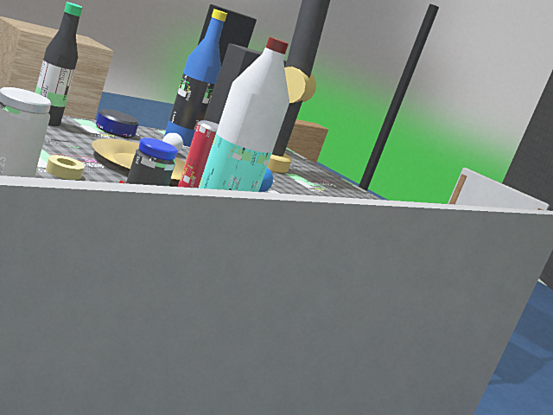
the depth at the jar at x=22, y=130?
~95.7 cm

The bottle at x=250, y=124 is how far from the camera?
~100.7 cm

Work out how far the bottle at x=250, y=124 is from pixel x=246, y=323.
~29.7 cm

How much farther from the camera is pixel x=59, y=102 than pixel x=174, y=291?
~60.9 cm

